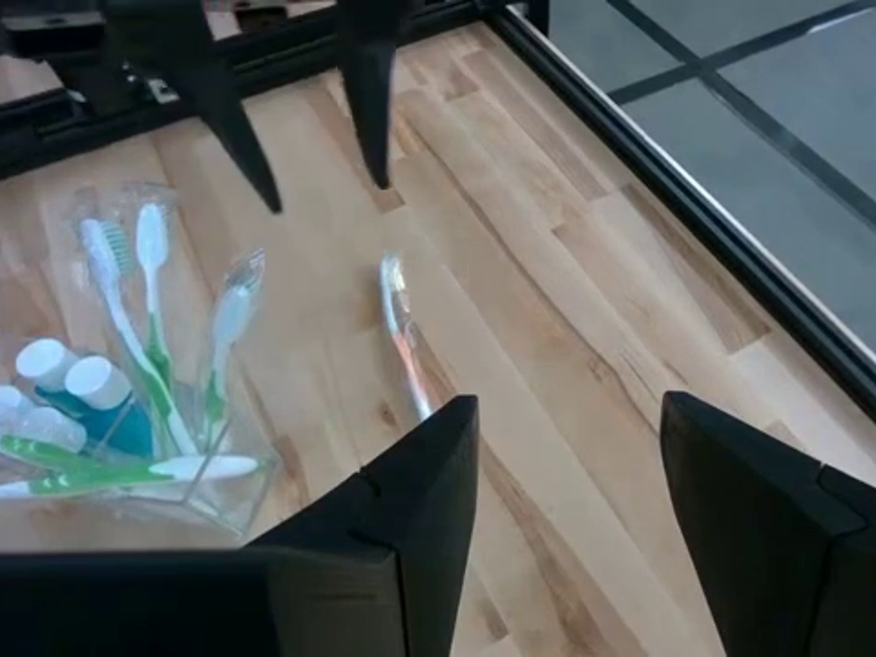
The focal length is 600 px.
(1) gripper to the green-and-white toothbrush at pixel (238,303): go left or go right?
Solution: left
(2) how far do the fingers have to go forward to get to the green-and-white toothbrush at pixel (238,303)
Answer in centimetres. A rough figure will do. Leave out the unit.
Solution: 13
